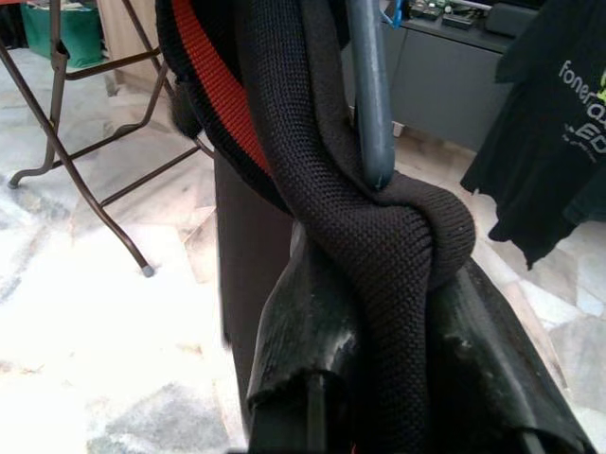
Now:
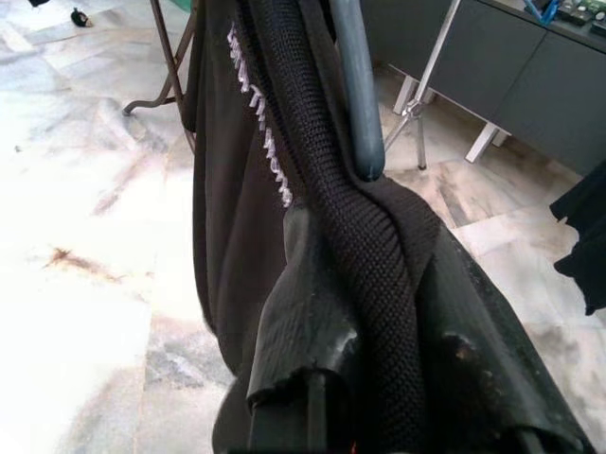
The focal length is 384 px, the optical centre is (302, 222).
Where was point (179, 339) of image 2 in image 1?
[121, 415]
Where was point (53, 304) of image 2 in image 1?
out of view
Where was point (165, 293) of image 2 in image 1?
[95, 370]
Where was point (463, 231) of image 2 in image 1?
hidden
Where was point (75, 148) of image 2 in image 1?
out of view
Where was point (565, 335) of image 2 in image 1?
hidden
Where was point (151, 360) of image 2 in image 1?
[94, 449]
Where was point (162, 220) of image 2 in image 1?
[77, 292]
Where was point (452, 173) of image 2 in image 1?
hidden
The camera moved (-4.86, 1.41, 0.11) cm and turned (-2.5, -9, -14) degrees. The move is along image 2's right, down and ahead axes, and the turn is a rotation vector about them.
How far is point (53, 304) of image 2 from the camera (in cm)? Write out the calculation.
Same point in image 1: out of view, so can't triangulate
Depth: about 81.8 cm
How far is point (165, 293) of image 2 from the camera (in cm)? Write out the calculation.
Same point in image 1: (95, 370)
Lens distortion: small
Without the rotation = (95, 370) rotated by (2.5, 9, 14) degrees = (144, 299)
Disparity in x = 144 - 165 = -21 px
Pixels from centre = 144 - 302 = -158 px
Depth = (focal length * move right - pixels from centre * move ahead) / disparity = (384 * (-4.86) - (-158) * 0.11) / (-21) = (-1866.24 - (-17.38)) / (-21) = -1848.86 / (-21) = 88.0 cm
